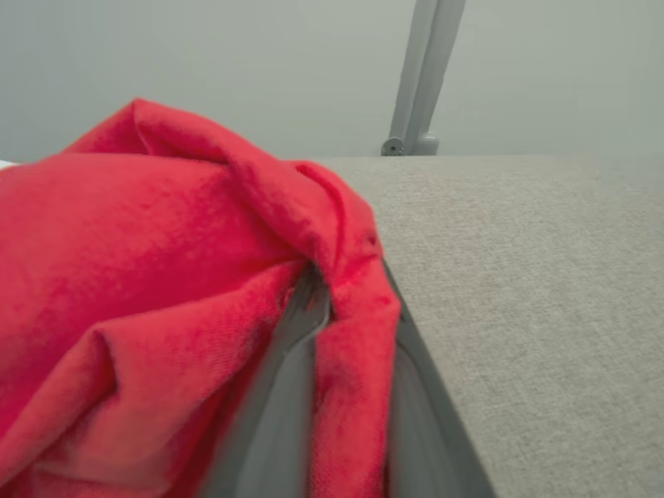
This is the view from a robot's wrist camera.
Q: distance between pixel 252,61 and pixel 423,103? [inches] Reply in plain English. The Euclidean distance from pixel 252,61 to pixel 423,103 measures 10.7 in.
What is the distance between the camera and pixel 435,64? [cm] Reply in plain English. In this image, the depth of pixel 435,64 is roughly 55.5 cm.
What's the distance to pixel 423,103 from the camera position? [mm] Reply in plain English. The distance between the lens and pixel 423,103 is 596 mm.
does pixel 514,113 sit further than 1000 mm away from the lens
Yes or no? No
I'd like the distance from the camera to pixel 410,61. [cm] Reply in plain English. Pixel 410,61 is at a depth of 54.4 cm.
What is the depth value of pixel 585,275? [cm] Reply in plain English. The distance between the lens and pixel 585,275 is 21.5 cm.
